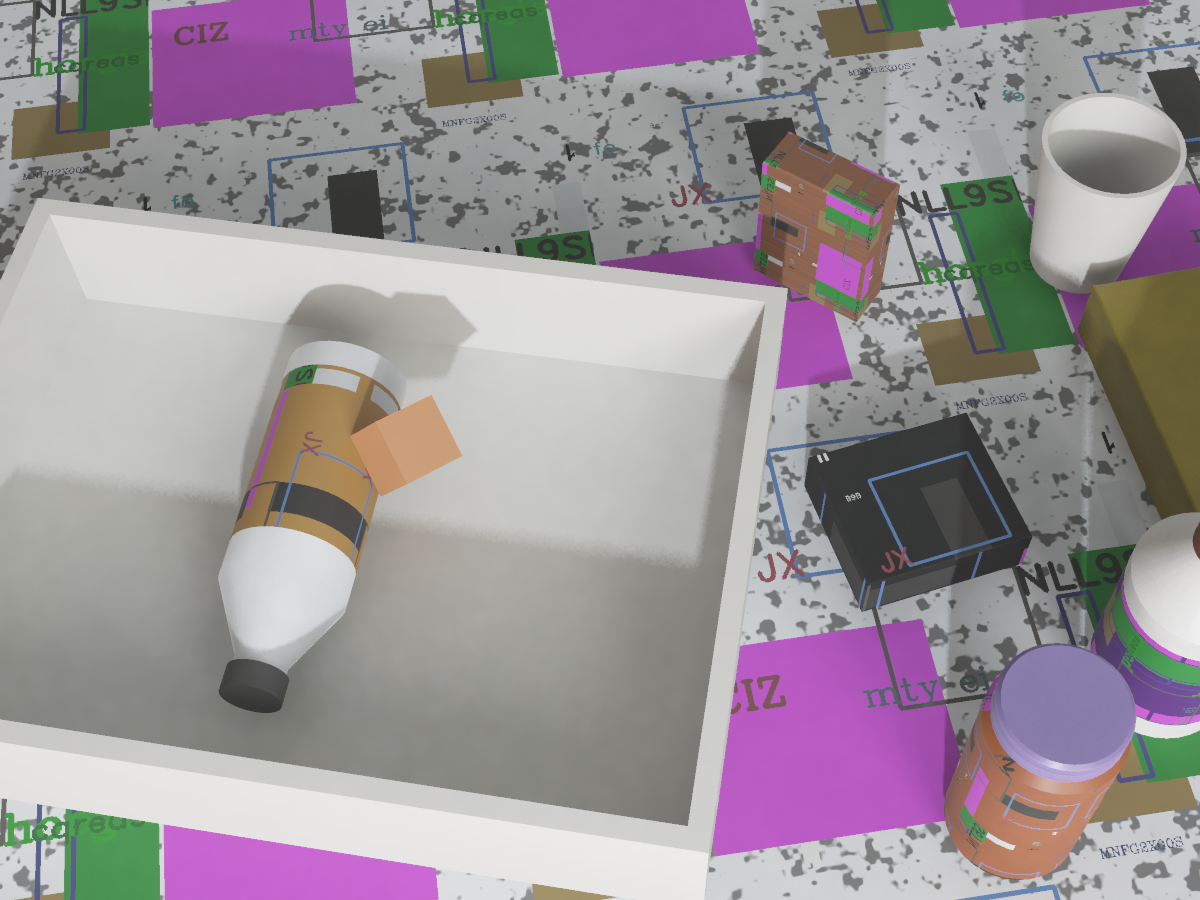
Which is farther from the spot the photo was taken from, the jar @ (x=1039, y=760) or the box @ (x=824, y=225)?
The box
How far from the camera would you say the bottle @ (x=302, y=517) is in millimeters?
814 mm
In this image, which is closer: the surface at (x=920, y=237) or the surface at (x=611, y=639)?
The surface at (x=611, y=639)
What's the camera depth reading for the surface at (x=353, y=476) in millimeters?
837 mm
Report the depth value at the surface at (x=944, y=558). (Unit: millimeters)
836 mm
